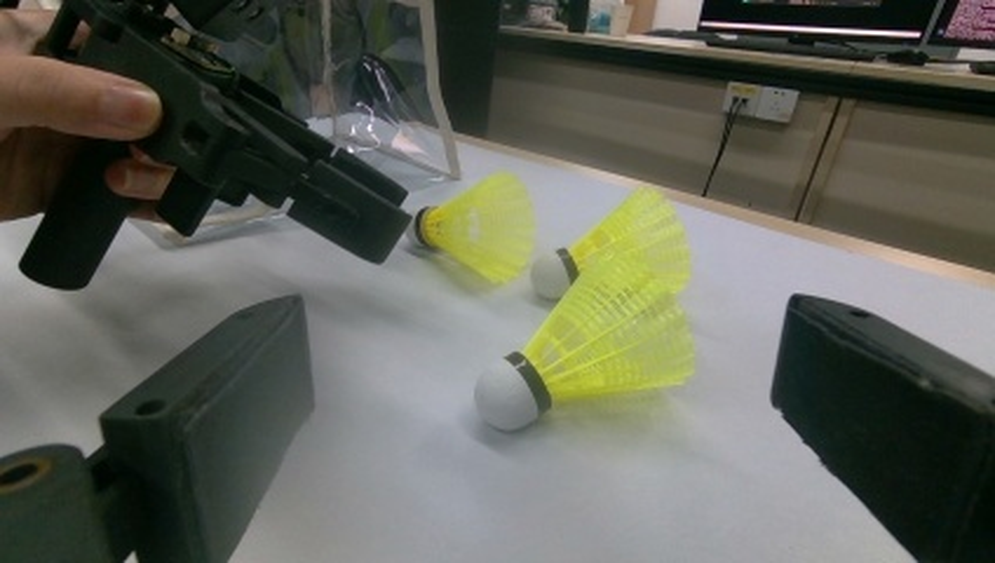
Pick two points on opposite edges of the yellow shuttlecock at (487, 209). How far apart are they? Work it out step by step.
Physical size: about 5.8 cm
Opposite edges: (460, 262), (506, 175)
Size in the image = sqrt((506 - 460)^2 + (262 - 175)^2) = 98 px
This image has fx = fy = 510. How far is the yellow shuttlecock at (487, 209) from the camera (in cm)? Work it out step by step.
Distance from the camera = focal length * physical size / size in the image = 510 * 5.8 / 98 = 30.2 cm
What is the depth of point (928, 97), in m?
1.123
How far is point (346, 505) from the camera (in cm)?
16.7
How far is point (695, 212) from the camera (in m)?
0.434
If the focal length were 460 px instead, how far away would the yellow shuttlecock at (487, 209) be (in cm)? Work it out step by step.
Distance from the camera = focal length * physical size / size in the image = 460 * 5.8 / 98 = 27.2 cm
